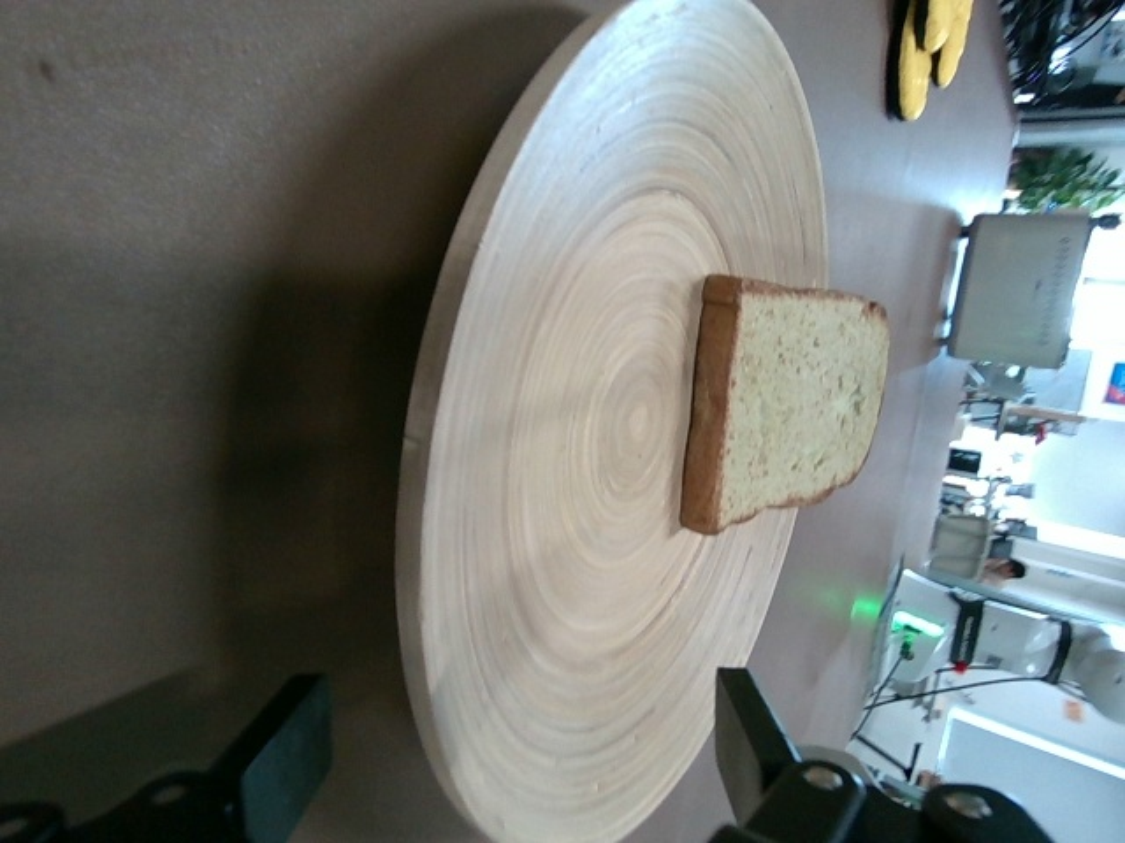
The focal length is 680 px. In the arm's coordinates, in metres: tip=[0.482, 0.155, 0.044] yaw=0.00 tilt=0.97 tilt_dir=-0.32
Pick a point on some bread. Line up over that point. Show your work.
Bread: pixel (791, 360)
Where the gripper would land: (465, 656)
Error right in the image: about 0.213 m
Error up in the image: about 0.033 m
Image right, in the arm's axes = (cos(yaw), sin(yaw)) = (cos(0.00), sin(0.00)) = (1.000, 0.000)
Image up, in the arm's axes = (-sin(yaw), cos(yaw)) = (0.000, 1.000)
Move = error right * image right + error up * image up = 0.213 * (1.000, 0.000) + 0.033 * (0.000, 1.000) = (0.213, 0.033) m
Goal = tip + move = (0.482, 0.155) + (0.213, 0.033) = (0.695, 0.188) m
Length of the move = sqrt(0.213^2 + 0.033^2) = 0.216 m
Lined up already (within 0.02 m)? 0.216 >= 0.02, so no
